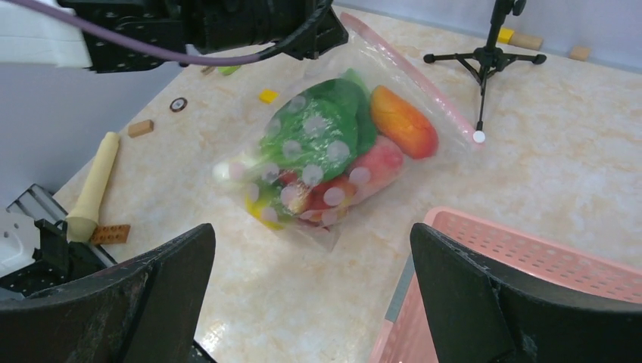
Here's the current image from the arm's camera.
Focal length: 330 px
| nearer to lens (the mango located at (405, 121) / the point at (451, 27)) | mango located at (405, 121) |
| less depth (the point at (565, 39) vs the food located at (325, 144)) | food located at (325, 144) |
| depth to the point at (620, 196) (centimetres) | 43 |
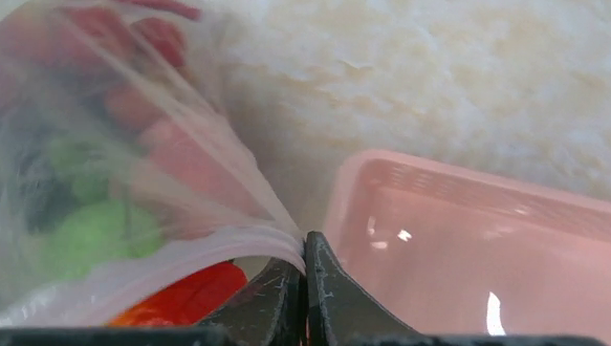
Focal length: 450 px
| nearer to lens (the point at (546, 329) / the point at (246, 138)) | point at (546, 329) |
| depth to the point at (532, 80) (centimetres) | 31 |
